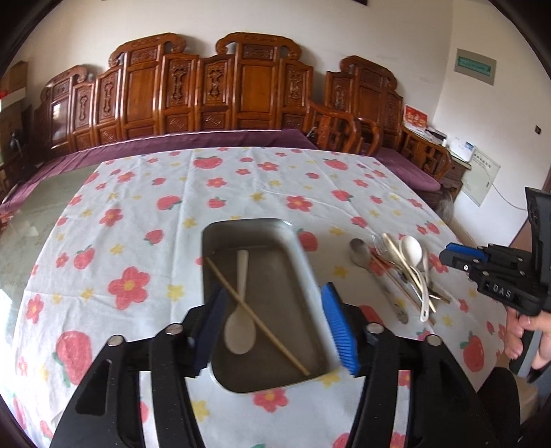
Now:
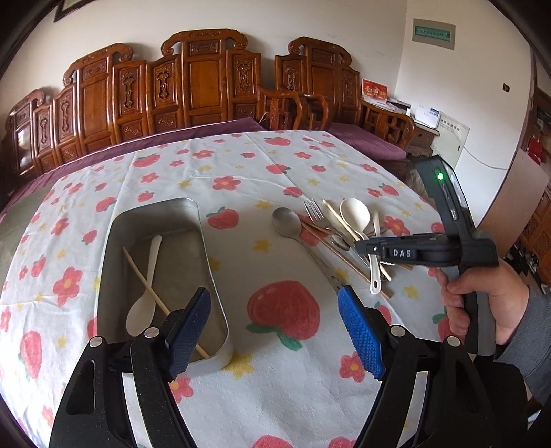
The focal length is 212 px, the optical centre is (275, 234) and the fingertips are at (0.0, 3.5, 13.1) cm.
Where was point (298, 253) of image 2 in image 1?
[369, 282]
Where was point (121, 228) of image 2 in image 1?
[208, 238]
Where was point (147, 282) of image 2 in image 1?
[239, 297]
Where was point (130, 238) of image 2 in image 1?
[211, 248]
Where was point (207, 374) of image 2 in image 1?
[301, 384]
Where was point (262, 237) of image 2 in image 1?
[339, 264]
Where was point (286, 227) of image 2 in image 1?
[361, 258]
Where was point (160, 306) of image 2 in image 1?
[257, 323]
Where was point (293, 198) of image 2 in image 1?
[360, 228]
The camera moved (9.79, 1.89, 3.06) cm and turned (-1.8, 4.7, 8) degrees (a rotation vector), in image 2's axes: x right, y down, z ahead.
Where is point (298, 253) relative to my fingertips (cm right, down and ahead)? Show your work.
Match in image 1: (369, 282)
Lens distortion: too large to triangulate
Depth ≈ 28.1 cm
Right of the camera = (x − centre x) × depth ÷ focal length = (298 − 275) × 28.1 ÷ 212 = 3.0 cm
Down from the camera = (y − centre y) × depth ÷ focal length = (253 − 234) × 28.1 ÷ 212 = 2.5 cm
Offset = (right, down, depth) − fingertips = (3.0, 2.5, 28.1) − (0.0, 3.5, 13.1) = (3.0, -1.0, 15.0) cm
Between the fingers? no
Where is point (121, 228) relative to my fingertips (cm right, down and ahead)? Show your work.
Match in image 1: (208, 238)
Lens distortion: too large to triangulate
Depth ≈ 22.8 cm
Right of the camera ≈ -20.5 cm
Down from the camera ≈ -0.8 cm
Offset = (right, down, depth) − fingertips = (-20.5, -0.8, 22.8) − (0.0, 3.5, 13.1) = (-20.5, -4.3, 9.7) cm
Between the fingers? no
